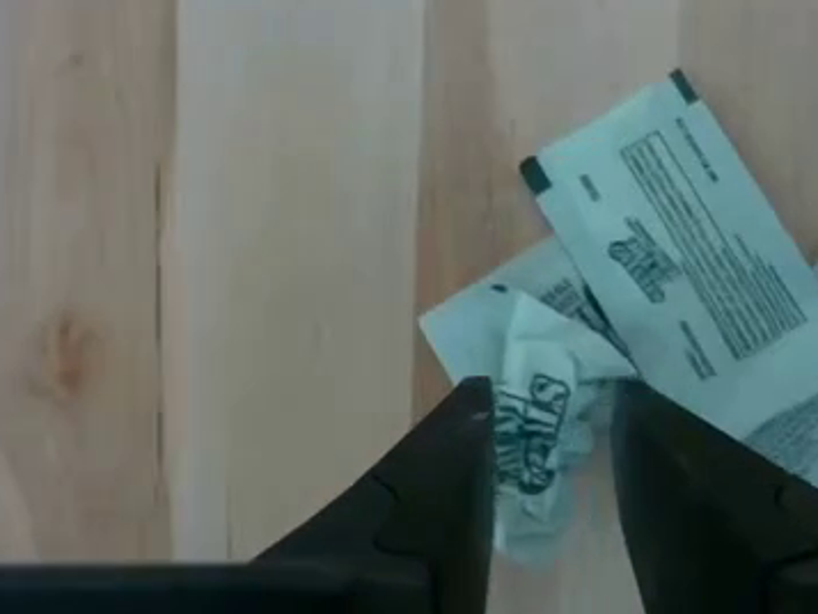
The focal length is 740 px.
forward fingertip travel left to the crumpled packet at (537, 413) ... 1.3 centimetres.
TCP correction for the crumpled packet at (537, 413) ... 0.2 centimetres left, 0.8 centimetres down.
